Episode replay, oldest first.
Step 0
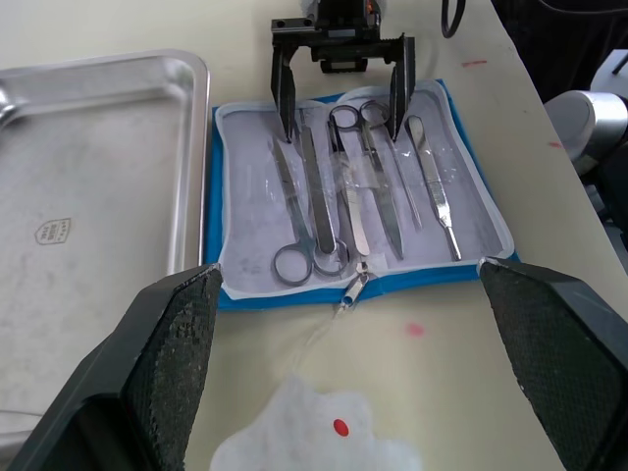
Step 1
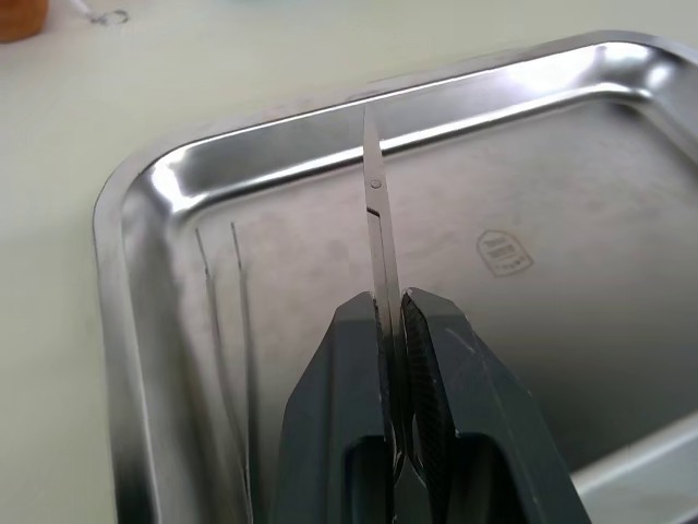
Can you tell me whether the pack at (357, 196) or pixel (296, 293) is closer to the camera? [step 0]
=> pixel (296, 293)
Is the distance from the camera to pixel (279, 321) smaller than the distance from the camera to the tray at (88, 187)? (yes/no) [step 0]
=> yes
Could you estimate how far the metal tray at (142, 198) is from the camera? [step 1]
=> about 16.4 cm
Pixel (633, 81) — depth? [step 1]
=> about 22.5 cm
